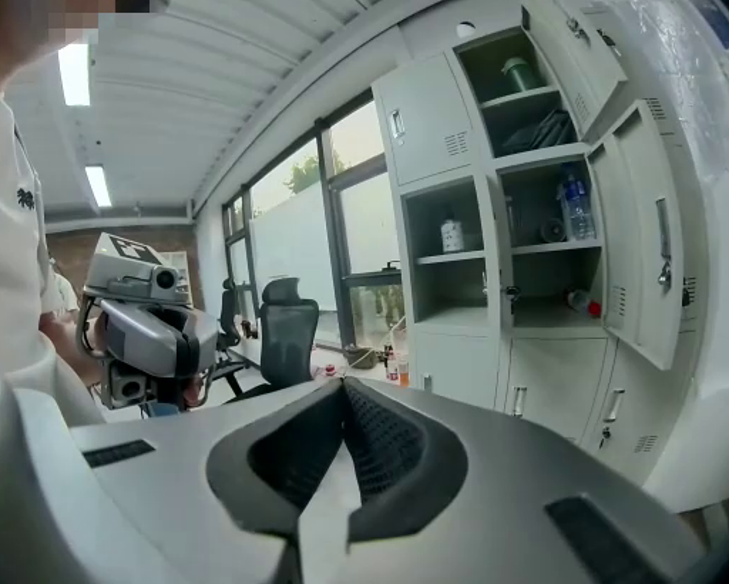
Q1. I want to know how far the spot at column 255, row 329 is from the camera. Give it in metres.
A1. 2.849

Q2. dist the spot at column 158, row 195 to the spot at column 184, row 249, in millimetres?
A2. 1131

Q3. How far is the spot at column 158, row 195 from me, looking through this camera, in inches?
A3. 98.8

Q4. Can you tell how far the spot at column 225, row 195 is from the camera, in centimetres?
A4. 283.0

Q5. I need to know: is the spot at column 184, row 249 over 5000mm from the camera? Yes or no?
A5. no

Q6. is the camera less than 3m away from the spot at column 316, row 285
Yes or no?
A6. yes

